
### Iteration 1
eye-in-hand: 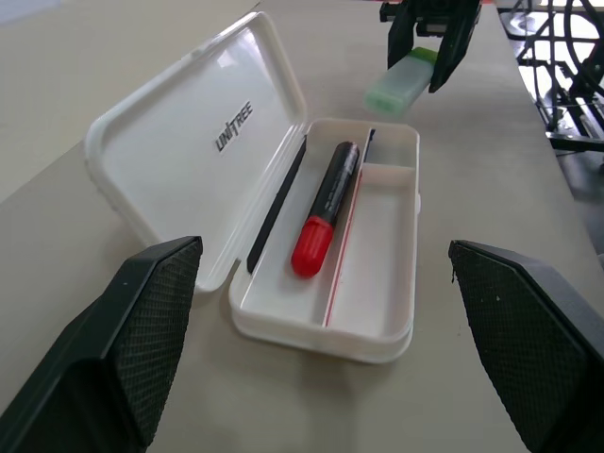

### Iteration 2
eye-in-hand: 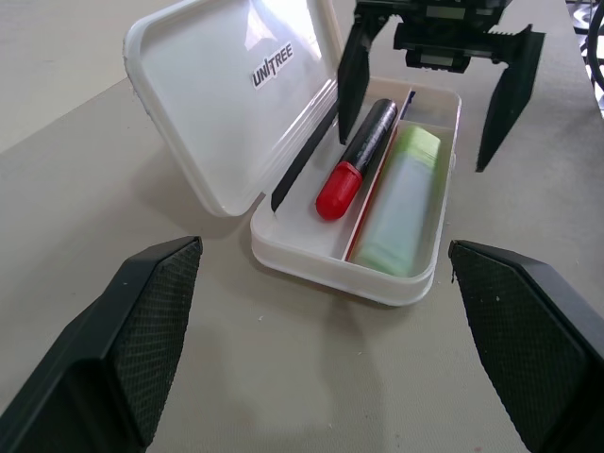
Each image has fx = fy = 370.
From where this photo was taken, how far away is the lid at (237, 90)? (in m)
Depth: 0.168 meters.
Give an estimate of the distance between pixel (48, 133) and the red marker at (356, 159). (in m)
0.217 meters or so.
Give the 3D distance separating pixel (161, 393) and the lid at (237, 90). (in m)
0.135 meters or so.
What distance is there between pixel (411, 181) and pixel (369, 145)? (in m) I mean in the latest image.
About 0.032 meters, straight-line.
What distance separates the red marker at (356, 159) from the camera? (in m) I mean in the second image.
It's roughly 0.188 meters from the lens.
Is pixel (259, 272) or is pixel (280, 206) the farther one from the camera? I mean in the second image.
It's pixel (280, 206).
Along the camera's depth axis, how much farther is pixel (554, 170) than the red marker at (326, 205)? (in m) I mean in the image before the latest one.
Roughly 0.035 meters.
